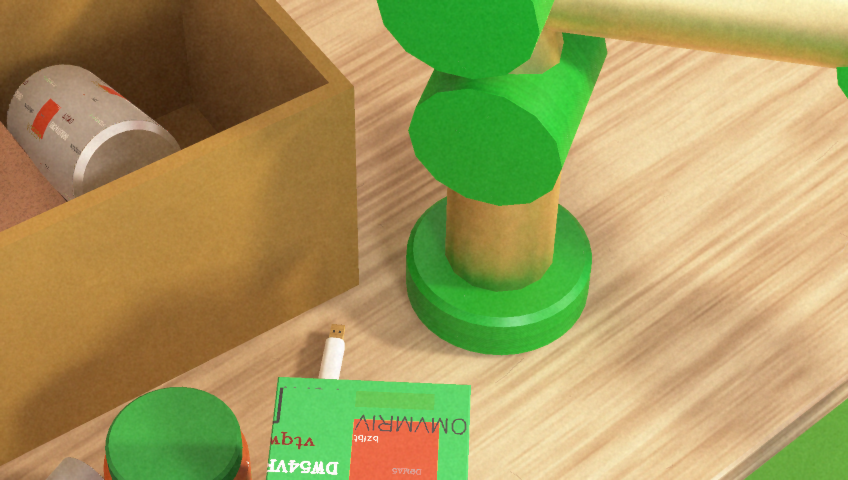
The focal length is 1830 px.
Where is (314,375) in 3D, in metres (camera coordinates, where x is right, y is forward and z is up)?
(-0.064, 1.076, -0.080)

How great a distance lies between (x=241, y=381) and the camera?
107.2 cm

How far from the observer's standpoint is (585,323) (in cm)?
110.3

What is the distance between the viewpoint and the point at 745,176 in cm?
118.3

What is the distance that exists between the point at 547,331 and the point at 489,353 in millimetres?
37

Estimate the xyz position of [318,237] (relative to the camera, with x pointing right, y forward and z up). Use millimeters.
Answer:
(-61, 1064, 1)

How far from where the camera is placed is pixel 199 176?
967 millimetres

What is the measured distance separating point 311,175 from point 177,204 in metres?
0.09

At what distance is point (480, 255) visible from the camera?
1.05m

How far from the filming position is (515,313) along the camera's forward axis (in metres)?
1.06

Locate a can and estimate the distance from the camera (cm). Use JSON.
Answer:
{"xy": [83, 130], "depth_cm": 100.8}

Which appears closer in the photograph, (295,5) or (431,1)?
(431,1)

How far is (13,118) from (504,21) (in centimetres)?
33.9

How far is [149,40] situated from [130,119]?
0.16m

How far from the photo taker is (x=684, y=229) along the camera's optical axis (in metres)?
1.15

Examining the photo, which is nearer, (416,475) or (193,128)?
(416,475)

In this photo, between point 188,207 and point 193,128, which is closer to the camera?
point 188,207

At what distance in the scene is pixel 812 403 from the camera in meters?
1.07
